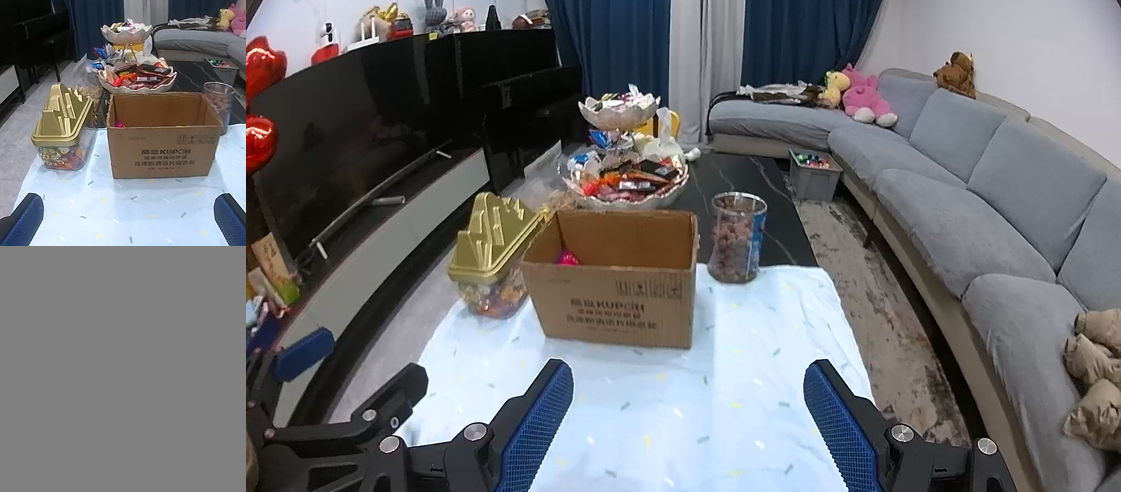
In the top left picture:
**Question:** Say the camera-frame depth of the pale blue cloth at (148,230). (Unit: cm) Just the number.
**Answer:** 37.5

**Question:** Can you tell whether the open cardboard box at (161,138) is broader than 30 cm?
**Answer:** No

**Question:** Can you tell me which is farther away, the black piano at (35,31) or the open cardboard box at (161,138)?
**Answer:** black piano

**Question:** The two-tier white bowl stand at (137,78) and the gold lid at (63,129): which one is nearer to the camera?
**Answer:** gold lid

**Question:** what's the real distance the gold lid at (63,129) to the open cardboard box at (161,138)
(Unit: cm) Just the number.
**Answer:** 22.1

